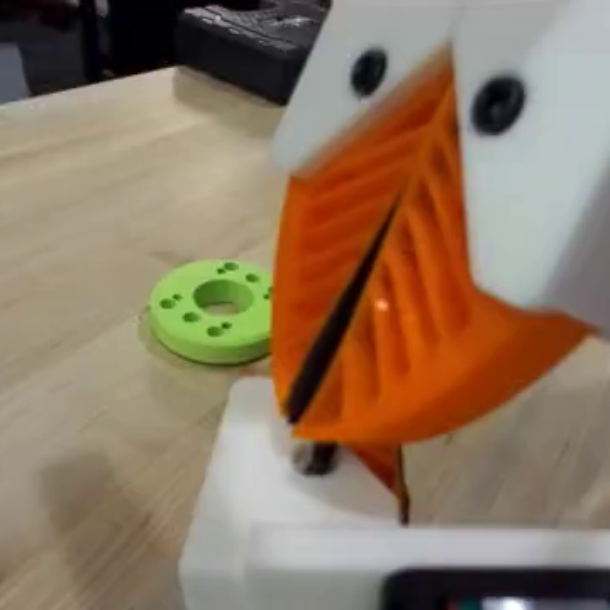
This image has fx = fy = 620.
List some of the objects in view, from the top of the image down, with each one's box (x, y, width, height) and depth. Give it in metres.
- black case: [176, 0, 151, 105], 0.692 m
- green plastic ring: [149, 259, 124, 105], 0.374 m

